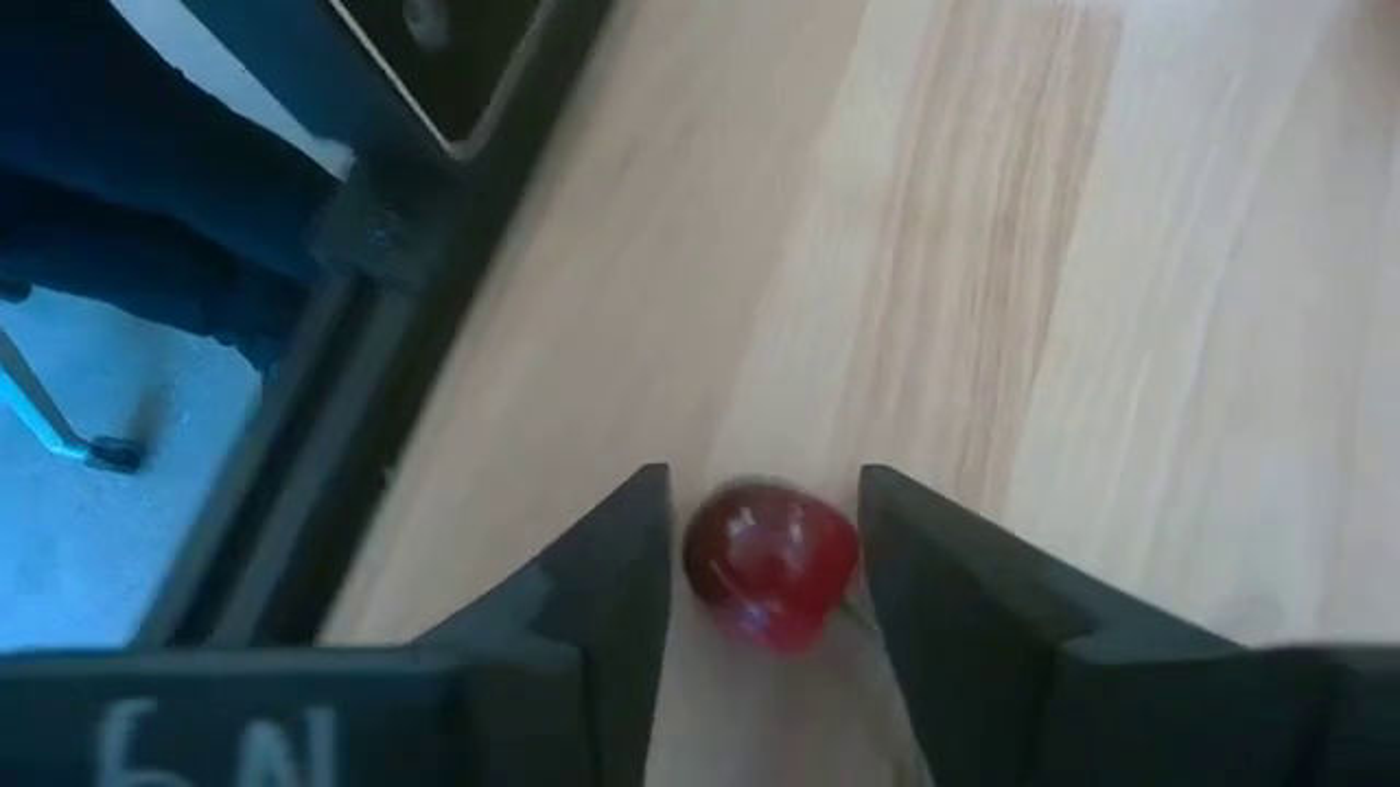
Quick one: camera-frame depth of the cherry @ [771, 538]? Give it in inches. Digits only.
3.6
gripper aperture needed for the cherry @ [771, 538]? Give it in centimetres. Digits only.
2.2
